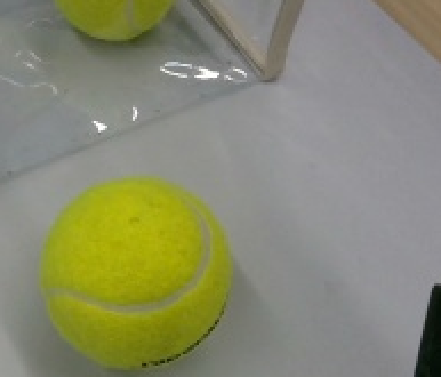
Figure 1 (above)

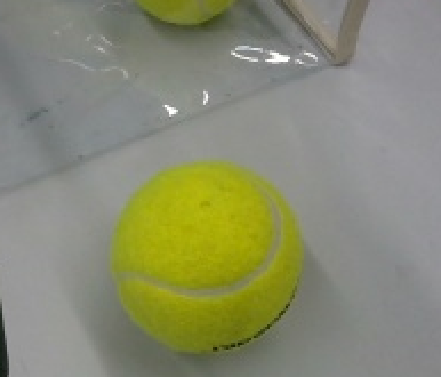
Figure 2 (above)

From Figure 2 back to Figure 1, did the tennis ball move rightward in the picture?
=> No
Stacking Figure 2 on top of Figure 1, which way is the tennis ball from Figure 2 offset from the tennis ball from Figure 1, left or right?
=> Right
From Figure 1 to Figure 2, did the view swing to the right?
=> No
